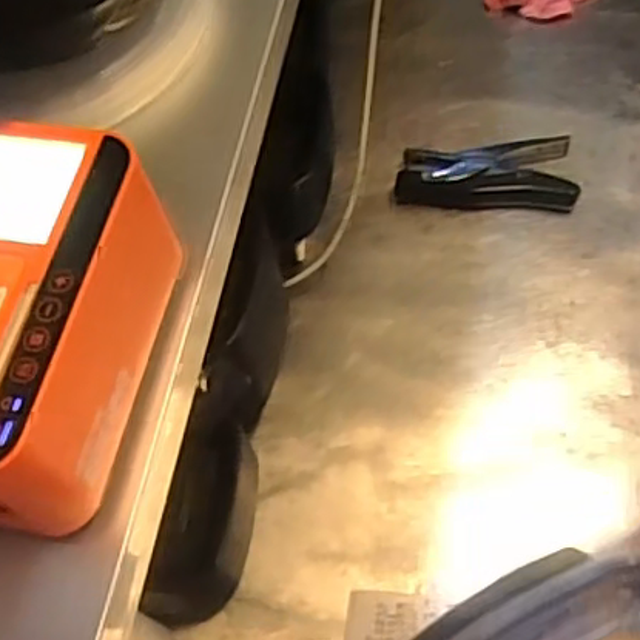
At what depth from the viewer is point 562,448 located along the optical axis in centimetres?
72.9

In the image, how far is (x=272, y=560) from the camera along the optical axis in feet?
2.30

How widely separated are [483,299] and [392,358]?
4.22 inches

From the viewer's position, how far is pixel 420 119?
3.015ft

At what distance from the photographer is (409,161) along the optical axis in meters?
0.86

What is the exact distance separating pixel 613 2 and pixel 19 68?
76.1 centimetres

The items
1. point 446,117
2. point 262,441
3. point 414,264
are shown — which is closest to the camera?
point 262,441

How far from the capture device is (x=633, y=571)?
0.869 feet

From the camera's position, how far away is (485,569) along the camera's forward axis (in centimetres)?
68.6

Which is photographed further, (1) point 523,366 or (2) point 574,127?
(2) point 574,127

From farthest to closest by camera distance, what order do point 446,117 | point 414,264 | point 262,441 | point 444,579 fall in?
point 446,117, point 414,264, point 262,441, point 444,579

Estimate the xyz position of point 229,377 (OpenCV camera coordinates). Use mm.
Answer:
(-63, 40, 625)

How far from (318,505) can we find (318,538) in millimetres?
28

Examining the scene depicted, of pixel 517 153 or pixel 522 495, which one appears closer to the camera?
pixel 522 495

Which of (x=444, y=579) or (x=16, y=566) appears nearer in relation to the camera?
(x=16, y=566)

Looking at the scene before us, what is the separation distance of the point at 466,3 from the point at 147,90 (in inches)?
21.55

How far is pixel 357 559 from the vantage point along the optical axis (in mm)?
693

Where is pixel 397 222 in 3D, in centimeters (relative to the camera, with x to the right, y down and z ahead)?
(7.5, -9.3, 85.2)

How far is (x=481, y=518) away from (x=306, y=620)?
0.529ft

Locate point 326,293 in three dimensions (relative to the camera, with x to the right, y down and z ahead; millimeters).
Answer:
(7, -24, 817)

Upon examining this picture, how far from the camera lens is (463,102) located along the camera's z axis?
3.039ft

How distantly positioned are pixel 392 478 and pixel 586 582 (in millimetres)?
460

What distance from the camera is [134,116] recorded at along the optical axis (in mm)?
548
